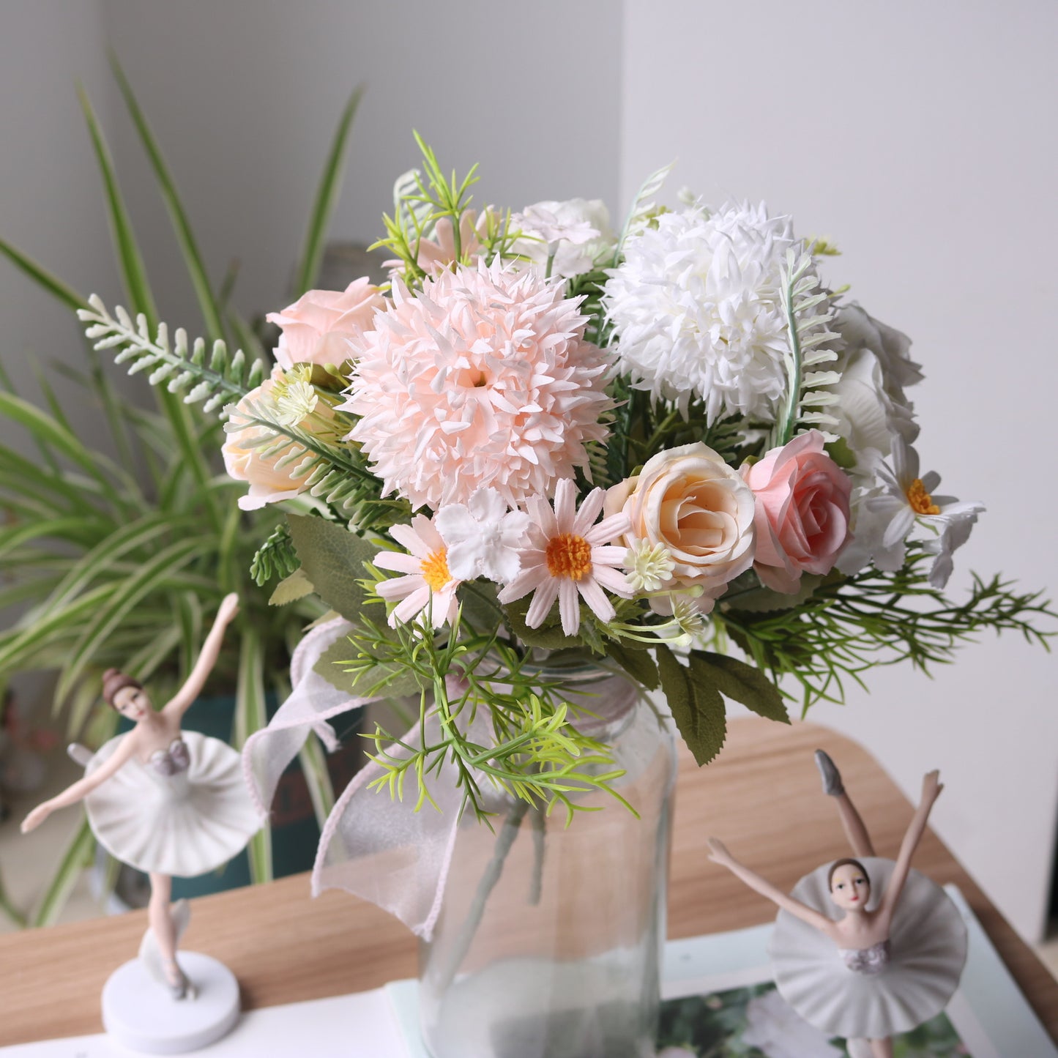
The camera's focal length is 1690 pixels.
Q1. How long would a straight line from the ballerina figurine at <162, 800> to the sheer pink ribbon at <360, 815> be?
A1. ~69 millimetres

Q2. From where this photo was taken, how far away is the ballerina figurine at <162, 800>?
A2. About 558 millimetres from the camera.

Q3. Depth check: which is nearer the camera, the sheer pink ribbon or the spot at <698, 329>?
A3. The spot at <698, 329>, by the look of it.

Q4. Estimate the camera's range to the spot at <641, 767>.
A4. Around 533 millimetres.

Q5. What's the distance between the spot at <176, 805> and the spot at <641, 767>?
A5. 156 millimetres or so.

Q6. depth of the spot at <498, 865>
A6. Maybe 531 millimetres.

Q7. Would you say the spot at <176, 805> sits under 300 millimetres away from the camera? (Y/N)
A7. N.

